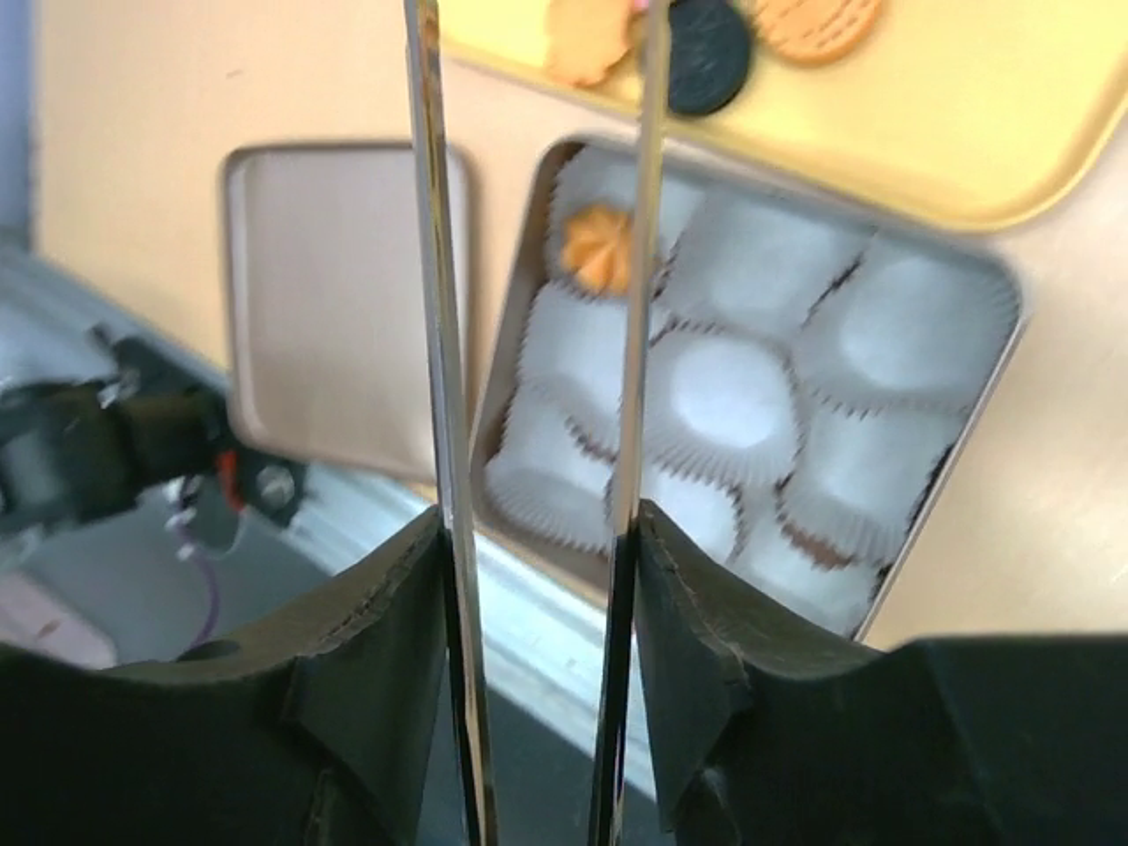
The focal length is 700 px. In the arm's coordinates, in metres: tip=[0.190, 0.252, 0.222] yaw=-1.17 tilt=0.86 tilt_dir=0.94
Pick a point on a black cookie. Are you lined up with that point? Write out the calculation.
Black cookie: at (711, 34)
Spot straight below the gripper: (761, 414)
Error right in the image ≈ -0.024 m
Error up in the image ≈ 0.151 m
Image right, in the arm's axes = (cos(yaw), sin(yaw)) = (cos(-1.17), sin(-1.17)) = (0.390, -0.921)
Image up, in the arm's axes = (-sin(yaw), cos(yaw)) = (0.921, 0.390)
Move = error right · image right + error up · image up = -0.024 · (0.390, -0.921) + 0.151 · (0.921, 0.390) = (0.130, 0.081) m
Goal = tip + move = (0.190, 0.252) + (0.130, 0.081) = (0.320, 0.333) m
Distance to move = √(0.130² + 0.081²) = 0.153 m
Lined up (within 0.02 m)? 0.153 ≥ 0.02, so no
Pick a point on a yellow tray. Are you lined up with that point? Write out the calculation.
Yellow tray: at (973, 106)
Spot straight below the gripper: (761, 414)
Error right in the image ≈ 0.069 m
Error up in the image ≈ 0.115 m
Image right, in the arm's axes = (cos(yaw), sin(yaw)) = (cos(-1.17), sin(-1.17)) = (0.390, -0.921)
Image up, in the arm's axes = (-sin(yaw), cos(yaw)) = (0.921, 0.390)
Move = error right · image right + error up · image up = 0.069 · (0.390, -0.921) + 0.115 · (0.921, 0.390) = (0.133, -0.019) m
Goal = tip + move = (0.190, 0.252) + (0.133, -0.019) = (0.323, 0.233) m
Distance to move = √(0.133² + (-0.019)²) = 0.134 m
Lined up (within 0.02 m)? 0.134 ≥ 0.02, so no
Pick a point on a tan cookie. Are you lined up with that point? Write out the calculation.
Tan cookie: at (804, 30)
Spot straight below the gripper: (761, 414)
Error right in the image ≈ 0.011 m
Error up in the image ≈ 0.147 m
Image right, in the arm's axes = (cos(yaw), sin(yaw)) = (cos(-1.17), sin(-1.17)) = (0.390, -0.921)
Image up, in the arm's axes = (-sin(yaw), cos(yaw)) = (0.921, 0.390)
Move = error right · image right + error up · image up = 0.011 · (0.390, -0.921) + 0.147 · (0.921, 0.390) = (0.140, 0.047) m
Goal = tip + move = (0.190, 0.252) + (0.140, 0.047) = (0.330, 0.299) m
Distance to move = √(0.140² + 0.047²) = 0.148 m
Lined up (within 0.02 m)? 0.148 ≥ 0.02, so no
